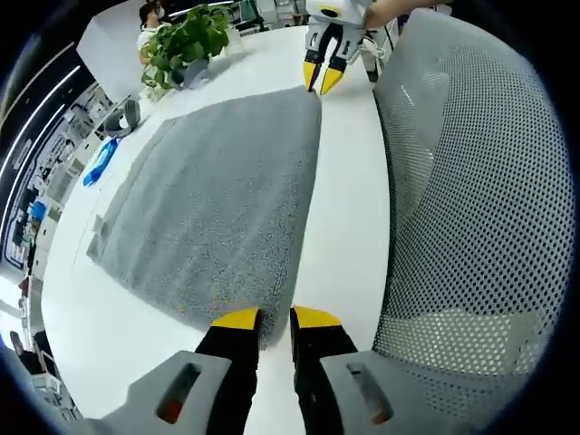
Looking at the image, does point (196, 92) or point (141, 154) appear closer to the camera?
point (141, 154)

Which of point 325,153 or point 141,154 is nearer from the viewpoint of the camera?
point 325,153

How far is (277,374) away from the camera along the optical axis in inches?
4.35

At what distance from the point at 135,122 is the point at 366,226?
69.4cm

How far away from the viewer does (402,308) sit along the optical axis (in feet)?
0.368

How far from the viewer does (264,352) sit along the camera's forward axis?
0.121 meters

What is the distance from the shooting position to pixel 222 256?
0.163 m

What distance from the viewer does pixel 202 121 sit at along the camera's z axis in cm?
29.4

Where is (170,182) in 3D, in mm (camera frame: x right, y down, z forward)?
(-158, -53, 231)

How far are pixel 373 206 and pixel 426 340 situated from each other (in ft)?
0.393

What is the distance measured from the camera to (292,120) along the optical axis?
0.767 feet

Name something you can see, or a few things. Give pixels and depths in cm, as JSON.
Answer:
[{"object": "towel", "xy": [217, 204], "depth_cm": 19.2}, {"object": "white table", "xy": [349, 208], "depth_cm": 16.1}]

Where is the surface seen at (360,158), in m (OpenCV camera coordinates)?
(0.081, -0.066, 0.184)

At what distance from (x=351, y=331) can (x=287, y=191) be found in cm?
13.4

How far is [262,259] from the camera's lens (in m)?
0.154

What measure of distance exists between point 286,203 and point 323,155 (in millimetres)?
71

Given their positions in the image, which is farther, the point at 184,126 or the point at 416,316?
the point at 184,126

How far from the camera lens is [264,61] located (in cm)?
42.3
